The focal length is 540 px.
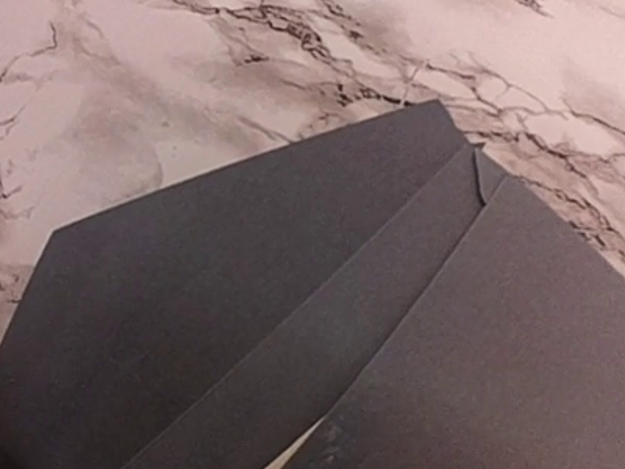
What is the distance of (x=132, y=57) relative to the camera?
7.22 inches

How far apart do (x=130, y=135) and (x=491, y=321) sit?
0.127 meters

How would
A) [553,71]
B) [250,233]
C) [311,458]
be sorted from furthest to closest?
[553,71], [250,233], [311,458]

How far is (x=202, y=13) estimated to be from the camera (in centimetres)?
19.0

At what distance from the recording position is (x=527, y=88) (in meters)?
0.174

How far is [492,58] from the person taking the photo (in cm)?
17.8

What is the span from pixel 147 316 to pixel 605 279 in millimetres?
135

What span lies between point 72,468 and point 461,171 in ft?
0.470

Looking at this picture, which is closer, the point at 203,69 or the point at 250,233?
the point at 250,233

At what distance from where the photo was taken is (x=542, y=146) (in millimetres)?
165

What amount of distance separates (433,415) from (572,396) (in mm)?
41

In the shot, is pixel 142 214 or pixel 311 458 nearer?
pixel 311 458

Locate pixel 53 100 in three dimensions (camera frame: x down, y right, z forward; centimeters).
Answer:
(-5.0, -9.3, 17.8)

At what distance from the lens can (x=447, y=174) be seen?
0.524ft

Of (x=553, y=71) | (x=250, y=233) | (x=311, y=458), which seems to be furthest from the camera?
(x=553, y=71)

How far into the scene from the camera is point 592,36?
0.602ft

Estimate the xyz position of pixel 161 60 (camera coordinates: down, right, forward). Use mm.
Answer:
(-63, -53, 182)

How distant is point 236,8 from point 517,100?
107 millimetres

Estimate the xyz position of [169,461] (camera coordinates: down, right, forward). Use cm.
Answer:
(6.0, -3.7, 13.0)

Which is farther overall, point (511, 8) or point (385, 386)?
point (511, 8)

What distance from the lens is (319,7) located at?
18.9 cm

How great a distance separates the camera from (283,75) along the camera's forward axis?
0.580ft

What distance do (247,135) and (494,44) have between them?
9.6 cm
